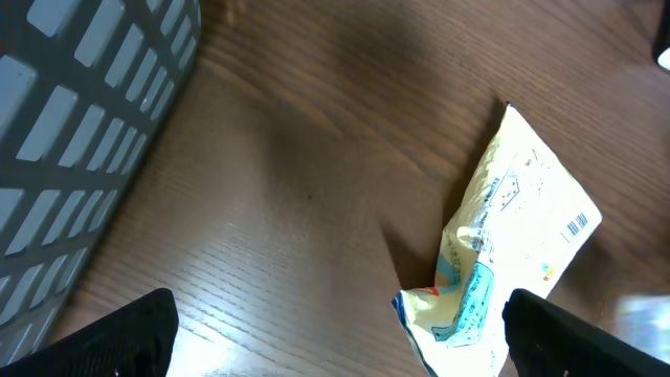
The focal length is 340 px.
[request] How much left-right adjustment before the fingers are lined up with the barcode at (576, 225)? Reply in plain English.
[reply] Compared with the fingertips, the barcode at (576, 225) sits off to the side by 7.4 inches to the right.
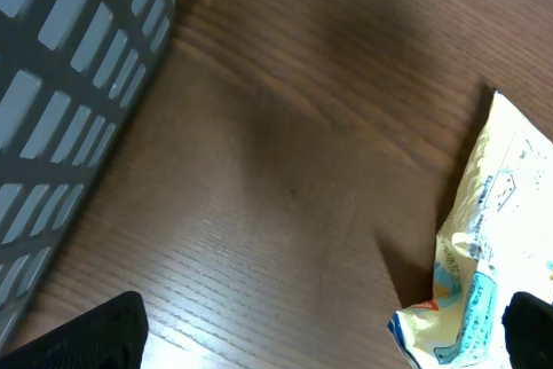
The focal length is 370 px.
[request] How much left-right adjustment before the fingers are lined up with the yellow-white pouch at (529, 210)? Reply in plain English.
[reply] Compared with the fingertips, the yellow-white pouch at (529, 210) sits off to the side by 5.5 inches to the right.
